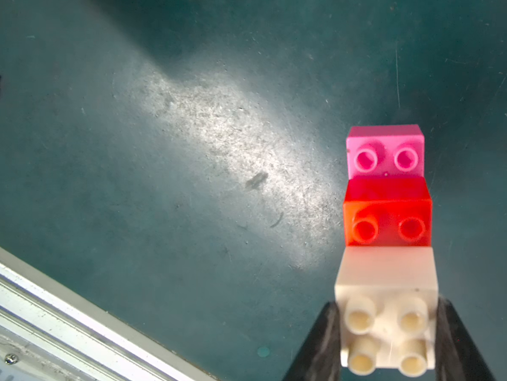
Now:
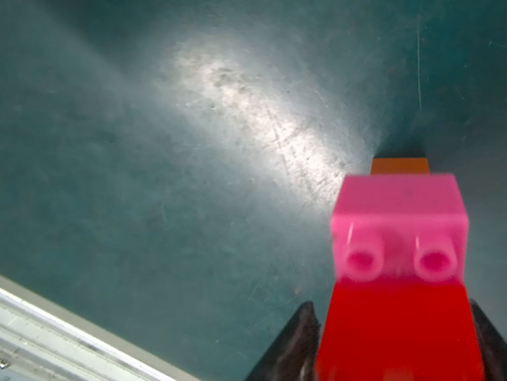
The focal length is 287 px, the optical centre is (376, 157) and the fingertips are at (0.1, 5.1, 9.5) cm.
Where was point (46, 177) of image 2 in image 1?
[93, 169]
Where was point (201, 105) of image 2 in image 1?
[232, 107]
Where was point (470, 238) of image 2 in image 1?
[434, 212]
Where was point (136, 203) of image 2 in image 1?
[167, 190]
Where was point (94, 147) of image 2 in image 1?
[139, 141]
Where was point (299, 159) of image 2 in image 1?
[306, 149]
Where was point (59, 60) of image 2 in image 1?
[124, 71]
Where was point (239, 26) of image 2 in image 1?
[267, 47]
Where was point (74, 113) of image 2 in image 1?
[128, 113]
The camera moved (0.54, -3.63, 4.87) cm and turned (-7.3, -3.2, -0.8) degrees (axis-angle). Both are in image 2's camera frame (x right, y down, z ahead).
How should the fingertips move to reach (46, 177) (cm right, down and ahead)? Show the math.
Match in image 1: (93, 169)
Lens distortion: small
Without the rotation = (93, 169) rotated by (7.3, 3.2, 0.8) degrees = (122, 129)
Disparity in x = 122 - 46 = 76 px
Pixels from centre = 122 - 376 = -254 px
Depth = (focal length * move right - pixels from centre * move ahead) / disparity = (287 * 0.54 - (-254) * 4.87) / 76 = (154.98 - (-1236.98)) / 76 = 1391.96 / 76 = 18.3 cm
Right of the camera = (x - centre x) * depth / focal length = (46 - 376) * 18.3 / 287 = -21.0 cm
Down from the camera = (y - centre y) * depth / focal length = (177 - 157) * 18.3 / 287 = 1.3 cm
Offset = (right, down, depth) - fingertips = (-21.0, 1.3, 18.3) - (0.1, 5.1, 9.5) = (-21.1, -3.8, 8.8) cm
Between the fingers? no
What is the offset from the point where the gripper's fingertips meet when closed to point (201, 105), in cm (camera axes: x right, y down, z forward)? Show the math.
Match in image 1: (232, 107)
Lens distortion: small
Without the rotation = (232, 107) rotated by (7.3, 3.2, 0.8) degrees = (248, 68)
Disparity in x = 248 - 201 = 47 px
Pixels from centre = 248 - 376 = -128 px
Depth = (focal length * move right - pixels from centre * move ahead) / disparity = (287 * 0.54 - (-128) * 4.87) / 47 = (154.98 - (-623.36)) / 47 = 778.34 / 47 = 16.6 cm
Right of the camera ~ -10.1 cm
Down from the camera ~ -2.8 cm
Offset = (right, down, depth) - fingertips = (-10.1, -2.8, 16.6) - (0.1, 5.1, 9.5) = (-10.2, -7.9, 7.1) cm
Between the fingers? no
